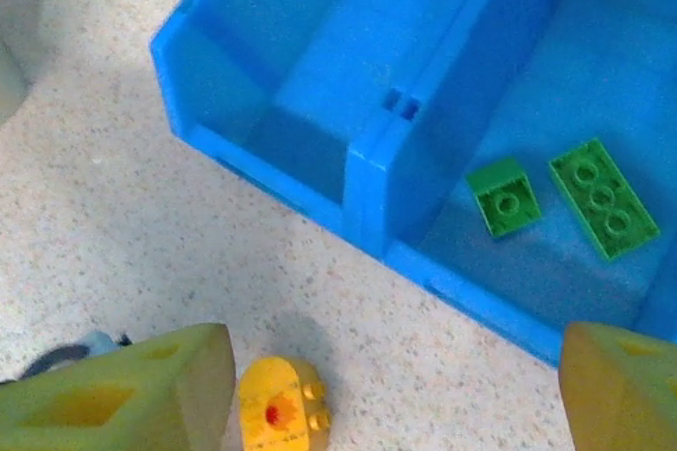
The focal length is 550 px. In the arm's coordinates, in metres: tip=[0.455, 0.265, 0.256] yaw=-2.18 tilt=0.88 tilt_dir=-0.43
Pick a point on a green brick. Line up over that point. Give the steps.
Green brick: at (613, 215)
Going straight down, the gripper lands at: (486, 369)
Gap right in the picture ~ 0.076 m
Gap up in the picture ~ 0.076 m
Picture right, in the arm's axes = (cos(yaw), sin(yaw)) = (cos(-2.18), sin(-2.18)) = (-0.572, -0.820)
Picture up, in the arm's axes = (-sin(yaw), cos(yaw)) = (0.820, -0.572)
Move = gap right * picture right + gap up * picture up = 0.076 * (-0.572, -0.820) + 0.076 * (0.820, -0.572) = (0.019, -0.106) m
Goal = tip + move = (0.455, 0.265) + (0.019, -0.106) = (0.474, 0.159) m
Length of the move = sqrt(0.019**2 + (-0.106)**2) = 0.108 m
Lined up already (within 0.02 m)? 0.108 >= 0.02, so no
